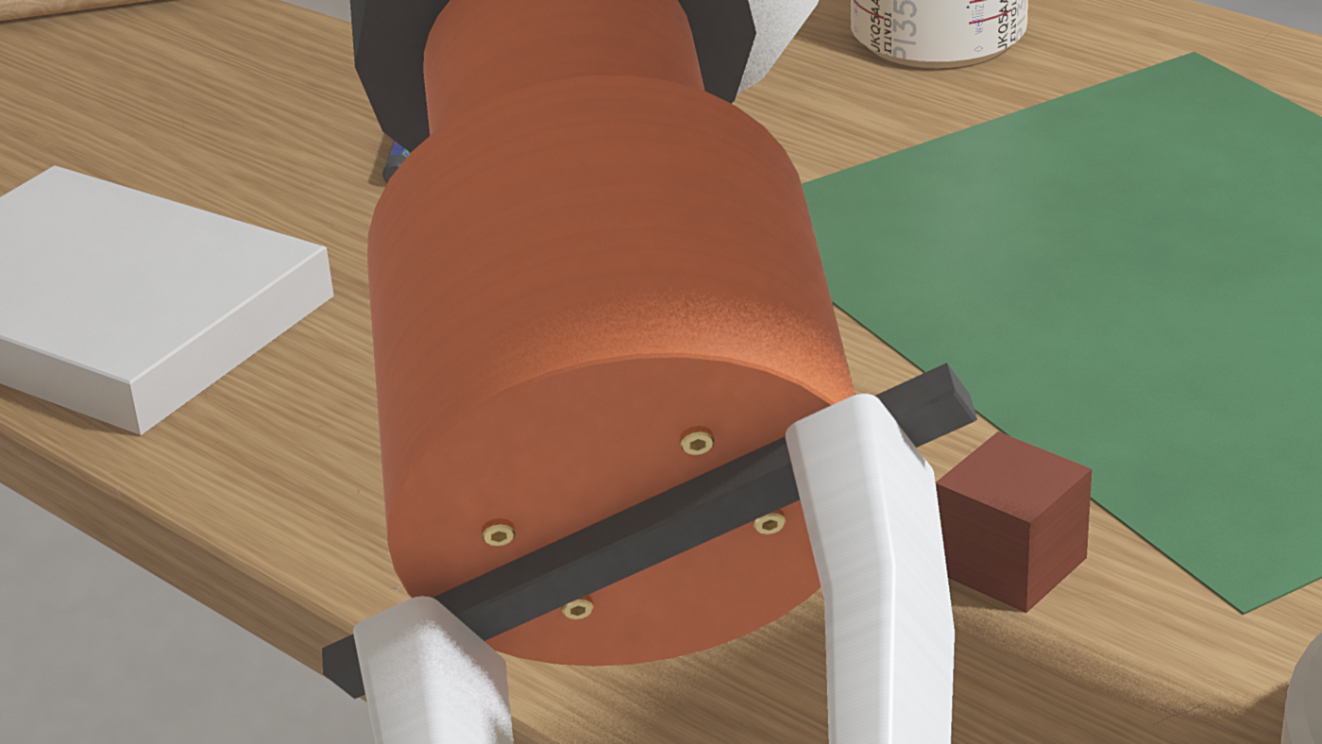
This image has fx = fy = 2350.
whether point (42, 250) is farther from the viewer than the cube at pixel (1013, 520)
Reply YES or NO.
Answer:
YES
Of point (974, 61) and point (68, 407), which sits deeper in the scene? Answer in a sentence.
Answer:
The farther one is point (974, 61).
Along the viewing direction, how far away is the box at pixel (138, 295) (cm)? No need to be exact. Answer in a sentence.
Answer:
The depth is 83 centimetres.
